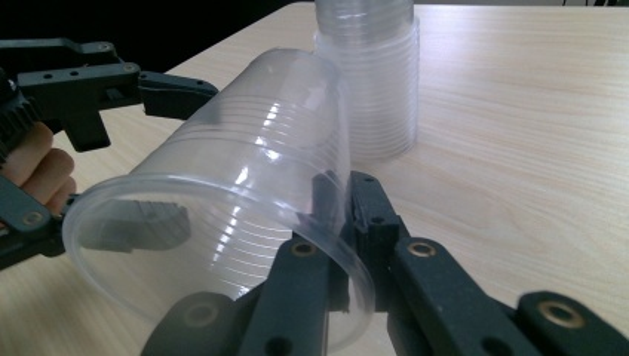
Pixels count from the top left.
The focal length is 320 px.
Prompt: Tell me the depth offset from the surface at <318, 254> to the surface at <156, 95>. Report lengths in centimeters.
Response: 9.4 centimetres farther.

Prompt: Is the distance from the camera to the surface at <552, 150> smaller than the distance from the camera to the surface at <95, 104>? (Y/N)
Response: N

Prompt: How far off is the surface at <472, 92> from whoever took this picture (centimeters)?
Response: I'd say 29.6 centimetres.

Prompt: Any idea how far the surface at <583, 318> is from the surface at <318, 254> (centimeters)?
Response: Estimated: 4.7 centimetres.

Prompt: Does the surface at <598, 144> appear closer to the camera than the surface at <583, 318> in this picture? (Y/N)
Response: N

